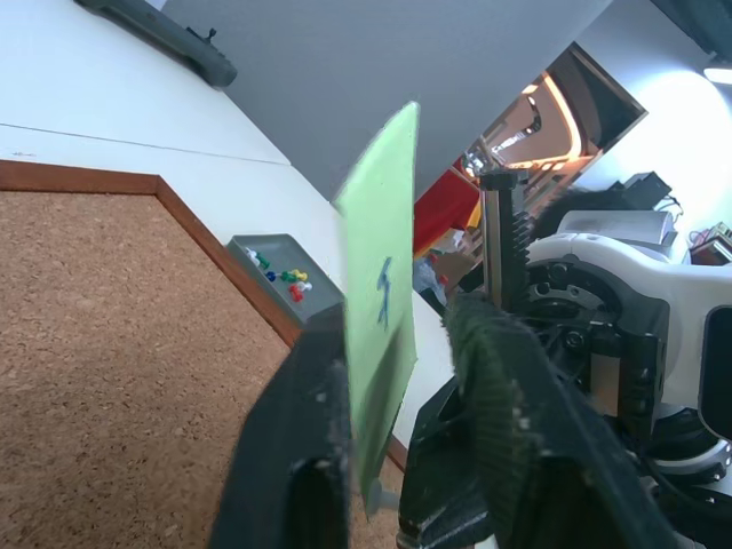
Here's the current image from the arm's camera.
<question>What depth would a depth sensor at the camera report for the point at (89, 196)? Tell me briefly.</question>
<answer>Looks like 9.1 inches.</answer>
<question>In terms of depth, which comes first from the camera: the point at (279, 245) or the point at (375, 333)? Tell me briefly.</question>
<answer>The point at (375, 333), it seems.</answer>
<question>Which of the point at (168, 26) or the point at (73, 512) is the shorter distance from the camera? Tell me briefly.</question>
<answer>The point at (73, 512), I think.</answer>
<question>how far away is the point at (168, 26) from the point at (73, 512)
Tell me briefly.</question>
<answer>Close to 23.2 inches.</answer>
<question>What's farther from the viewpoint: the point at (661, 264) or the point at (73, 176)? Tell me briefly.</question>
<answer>the point at (73, 176)</answer>
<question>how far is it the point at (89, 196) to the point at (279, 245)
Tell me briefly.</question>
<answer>approx 6.6 inches</answer>
